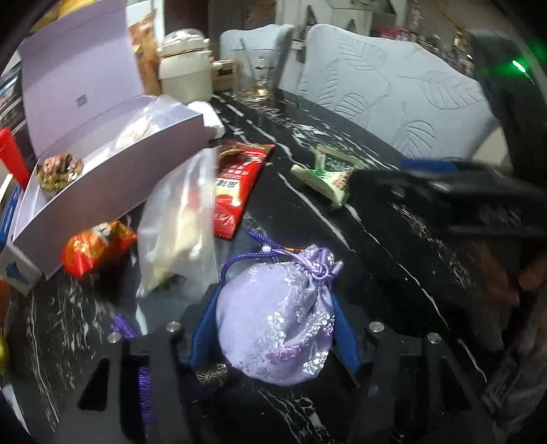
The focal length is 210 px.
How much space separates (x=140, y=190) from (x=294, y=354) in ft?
0.588

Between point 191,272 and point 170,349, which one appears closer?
point 170,349

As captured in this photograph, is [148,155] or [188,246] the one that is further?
[148,155]

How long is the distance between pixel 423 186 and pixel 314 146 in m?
0.193

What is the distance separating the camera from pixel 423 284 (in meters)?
0.131

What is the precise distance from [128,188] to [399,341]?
21.4 centimetres

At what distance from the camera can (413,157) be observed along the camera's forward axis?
0.283m

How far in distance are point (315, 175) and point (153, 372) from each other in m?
0.170

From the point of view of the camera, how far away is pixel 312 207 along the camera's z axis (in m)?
0.176

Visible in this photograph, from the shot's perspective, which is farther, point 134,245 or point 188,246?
point 134,245

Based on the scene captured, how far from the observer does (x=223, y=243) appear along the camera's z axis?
150mm

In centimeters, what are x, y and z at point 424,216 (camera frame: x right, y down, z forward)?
(6.0, -0.6, 6.7)

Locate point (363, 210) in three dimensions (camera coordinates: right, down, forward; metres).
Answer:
(0.083, -0.019, 0.177)

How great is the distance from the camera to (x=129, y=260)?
0.441 ft

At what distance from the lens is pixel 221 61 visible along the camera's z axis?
1.258 ft

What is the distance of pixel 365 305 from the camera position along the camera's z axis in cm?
12.3

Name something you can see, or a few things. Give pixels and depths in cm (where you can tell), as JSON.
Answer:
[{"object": "red foil snack packet", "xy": [97, 246], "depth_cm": 10.5}, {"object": "black marble-veined worktop", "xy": [376, 246], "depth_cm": 15.3}, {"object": "open lilac gift box", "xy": [113, 191], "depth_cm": 14.0}, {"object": "gold-wrapped sweet", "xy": [58, 171]}, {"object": "long red sachet", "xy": [236, 191], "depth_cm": 17.0}]

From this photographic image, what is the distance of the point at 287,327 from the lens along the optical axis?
0.085 m
